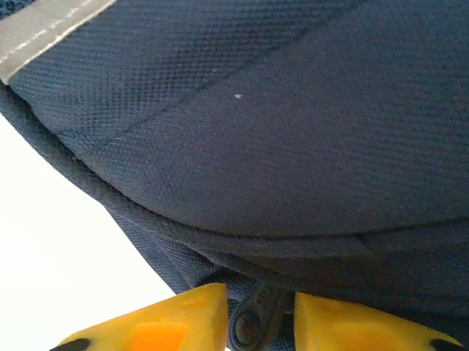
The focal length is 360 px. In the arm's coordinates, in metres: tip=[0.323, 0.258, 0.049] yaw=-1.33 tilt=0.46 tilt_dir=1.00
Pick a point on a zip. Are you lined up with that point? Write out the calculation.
Zip: pixel (256, 319)
Going straight down, the gripper lands at: (261, 301)
Error right in the picture ≈ 0.002 m
Error up in the picture ≈ 0.001 m
Picture right, in the arm's axes = (cos(yaw), sin(yaw)) = (cos(-1.33), sin(-1.33)) = (0.238, -0.971)
Picture up, in the arm's axes = (-sin(yaw), cos(yaw)) = (0.971, 0.238)
Move = error right × picture right + error up × picture up = 0.002 × (0.238, -0.971) + 0.001 × (0.971, 0.238) = (0.001, -0.002) m
New position = tip + move = (0.323, 0.258) + (0.001, -0.002) = (0.324, 0.256) m
Distance to move = √(0.001² + (-0.002)²) = 0.002 m
Lined up (within 0.02 m)? 0.002 < 0.02, so yes
